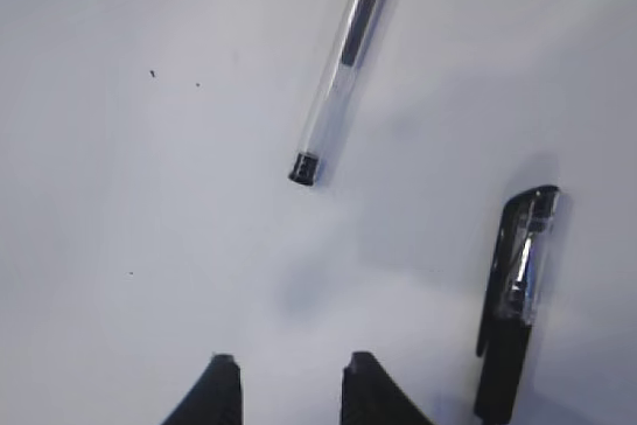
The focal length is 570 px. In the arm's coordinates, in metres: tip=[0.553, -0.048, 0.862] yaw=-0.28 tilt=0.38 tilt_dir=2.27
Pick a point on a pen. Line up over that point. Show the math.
Pen: pixel (340, 76)
Spot straight below the gripper: (348, 287)
Gap right in the picture ≈ -0.004 m
Gap up in the picture ≈ 0.064 m
Picture right, in the arm's axes = (cos(yaw), sin(yaw)) = (cos(-0.28), sin(-0.28)) = (0.961, -0.276)
Picture up, in the arm's axes = (-sin(yaw), cos(yaw)) = (0.276, 0.961)
Move = gap right × picture right + gap up × picture up = -0.004 × (0.961, -0.276) + 0.064 × (0.276, 0.961) = (0.014, 0.063) m
New position = tip + move = (0.553, -0.048) + (0.014, 0.063) = (0.567, 0.015) m
Distance to move = √(0.014² + 0.063²) = 0.065 m
Lined up before moving (within 0.02 m)? 0.065 ≥ 0.02, so no
